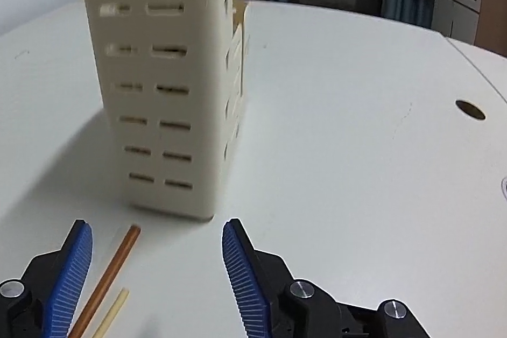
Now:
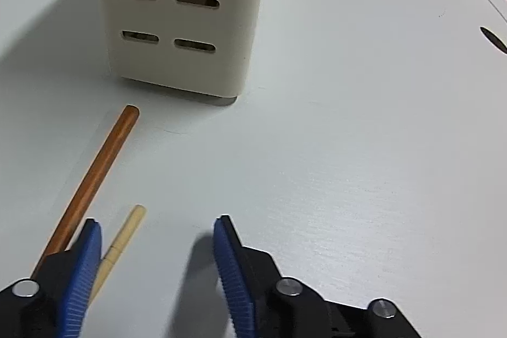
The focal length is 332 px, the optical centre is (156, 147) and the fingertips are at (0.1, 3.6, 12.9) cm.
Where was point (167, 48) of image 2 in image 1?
[159, 186]
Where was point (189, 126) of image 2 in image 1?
[178, 240]
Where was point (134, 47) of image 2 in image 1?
[137, 184]
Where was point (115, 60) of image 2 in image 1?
[124, 193]
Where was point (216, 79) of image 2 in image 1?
[195, 206]
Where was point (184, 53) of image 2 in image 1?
[172, 188]
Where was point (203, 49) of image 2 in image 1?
[184, 186]
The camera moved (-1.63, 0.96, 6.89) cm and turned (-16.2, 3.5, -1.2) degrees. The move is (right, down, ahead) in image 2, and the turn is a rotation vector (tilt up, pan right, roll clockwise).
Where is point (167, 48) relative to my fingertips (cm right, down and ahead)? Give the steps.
Same point in image 1: (159, 186)
Lens distortion: too large to triangulate
Estimated depth ≈ 14.9 cm
Right of the camera ≈ 0.5 cm
Down from the camera ≈ -4.6 cm
From the fingertips = (right, down, depth) - fingertips = (0.5, -4.6, 14.9) - (0.1, 3.6, 12.9) = (0.4, -8.2, 2.0) cm
Would the fingertips close on that exact spot? no
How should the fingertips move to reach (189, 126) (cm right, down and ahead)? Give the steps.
Same point in image 1: (178, 240)
Lens distortion: small
Without the rotation = (178, 240) rotated by (16.2, -3.5, 1.2) degrees = (156, 144)
Parallax in x = 156 - 189 = -33 px
Pixels from centre = 156 - 156 = 0 px
Depth = (focal length · move right - pixels from centre · move ahead) / parallax = (332 · (-1.63) - 0 · 6.89) / (-33) = (-541.16 - 0) / (-33) = -541.16 / (-33) = 16.4 cm
Right of the camera = (x - centre x) · depth / focal length = (189 - 156) · 16.4 / 332 = 1.6 cm
Down from the camera = (y - centre y) · depth / focal length = (126 - 147) · 16.4 / 332 = -1.0 cm
From the fingertips = (right, down, depth) - fingertips = (1.6, -1.0, 16.4) - (0.1, 3.6, 12.9) = (1.5, -4.6, 3.5) cm
Would the fingertips close on that exact spot? no
